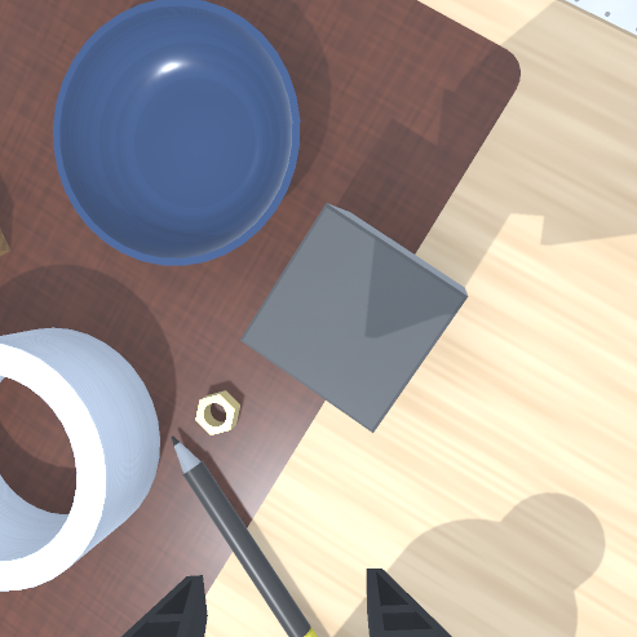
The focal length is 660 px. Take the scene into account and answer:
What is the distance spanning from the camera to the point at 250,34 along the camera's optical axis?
249 mm

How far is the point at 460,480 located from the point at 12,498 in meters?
0.207

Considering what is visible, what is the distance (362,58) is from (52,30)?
0.139 m

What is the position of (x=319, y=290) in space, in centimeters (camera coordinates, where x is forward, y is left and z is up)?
(22.3, 0.0, 1.0)

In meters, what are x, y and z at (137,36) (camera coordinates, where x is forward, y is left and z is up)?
(0.267, 0.073, 0.114)

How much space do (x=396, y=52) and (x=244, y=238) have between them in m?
0.097

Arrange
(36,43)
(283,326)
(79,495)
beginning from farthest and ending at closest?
1. (36,43)
2. (79,495)
3. (283,326)

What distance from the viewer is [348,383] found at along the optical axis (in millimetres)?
224

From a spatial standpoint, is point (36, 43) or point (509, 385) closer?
point (509, 385)

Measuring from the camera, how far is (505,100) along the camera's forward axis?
0.846 feet

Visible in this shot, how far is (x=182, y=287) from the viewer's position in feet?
0.958

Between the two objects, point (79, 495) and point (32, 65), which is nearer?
point (79, 495)

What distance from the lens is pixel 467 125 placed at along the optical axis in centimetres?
26.2

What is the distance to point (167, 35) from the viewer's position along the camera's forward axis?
0.267 m

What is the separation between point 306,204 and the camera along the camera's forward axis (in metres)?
0.277

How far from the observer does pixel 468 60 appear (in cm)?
25.9

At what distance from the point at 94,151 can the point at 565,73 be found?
19.2 centimetres
